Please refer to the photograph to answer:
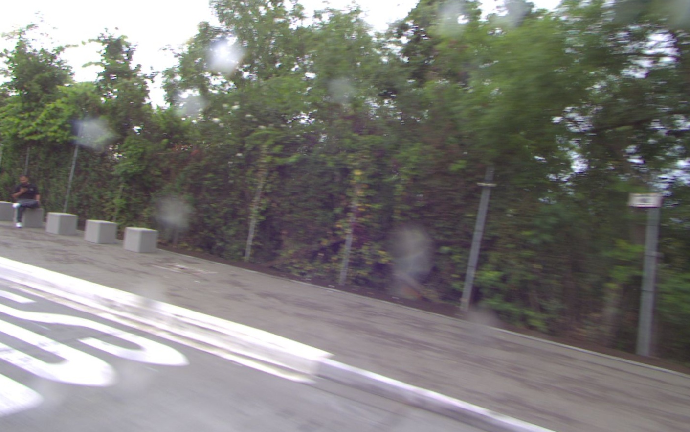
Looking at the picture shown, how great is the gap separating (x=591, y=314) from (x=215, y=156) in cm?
876

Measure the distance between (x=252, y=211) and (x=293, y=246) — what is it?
1.30m

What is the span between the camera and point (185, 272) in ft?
29.7

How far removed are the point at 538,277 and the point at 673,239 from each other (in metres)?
2.40

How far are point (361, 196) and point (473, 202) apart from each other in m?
2.20

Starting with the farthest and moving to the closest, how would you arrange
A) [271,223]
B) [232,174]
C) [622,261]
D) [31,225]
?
[31,225] > [232,174] > [271,223] > [622,261]

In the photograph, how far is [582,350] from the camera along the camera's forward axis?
6754mm

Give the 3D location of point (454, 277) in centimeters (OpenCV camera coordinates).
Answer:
(192, 104, 863)

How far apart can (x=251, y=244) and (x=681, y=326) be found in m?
7.88

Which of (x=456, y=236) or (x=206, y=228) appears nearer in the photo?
(x=456, y=236)

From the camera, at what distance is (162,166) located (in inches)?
508

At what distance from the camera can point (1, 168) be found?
16.5 m

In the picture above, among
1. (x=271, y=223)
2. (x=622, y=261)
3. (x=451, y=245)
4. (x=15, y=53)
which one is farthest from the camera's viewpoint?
(x=15, y=53)

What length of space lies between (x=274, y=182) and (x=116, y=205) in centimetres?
534

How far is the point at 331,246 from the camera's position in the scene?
9810 mm

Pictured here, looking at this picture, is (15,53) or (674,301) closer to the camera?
(674,301)

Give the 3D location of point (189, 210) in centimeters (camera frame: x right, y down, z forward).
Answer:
(-388, -13, 1187)

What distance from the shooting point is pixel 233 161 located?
11596 millimetres

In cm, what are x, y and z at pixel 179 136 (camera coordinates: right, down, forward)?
(-491, -225, 1411)

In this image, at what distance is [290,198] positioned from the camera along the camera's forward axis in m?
10.6

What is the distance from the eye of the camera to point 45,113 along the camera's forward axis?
14787 mm

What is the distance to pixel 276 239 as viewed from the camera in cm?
1079
